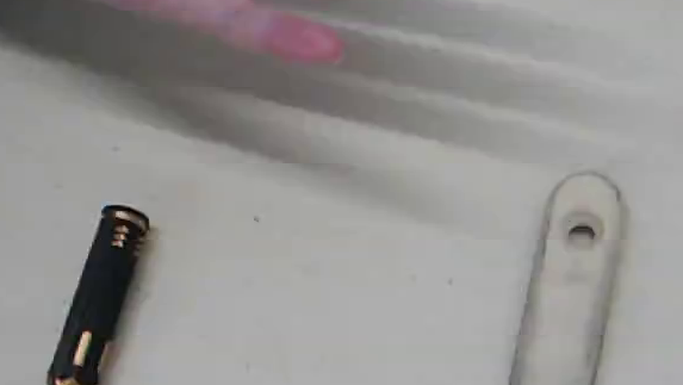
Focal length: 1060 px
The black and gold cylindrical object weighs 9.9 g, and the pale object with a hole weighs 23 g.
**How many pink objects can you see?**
I can see one pink object.

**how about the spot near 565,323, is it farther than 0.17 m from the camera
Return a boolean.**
True

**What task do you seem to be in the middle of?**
It isn't clear, but I may be handling small objects lying on a pale surface.

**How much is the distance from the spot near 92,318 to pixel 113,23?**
It comes to 0.14 m.

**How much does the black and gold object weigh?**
9.9 g

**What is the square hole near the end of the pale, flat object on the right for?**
The hole is rounded, not square.

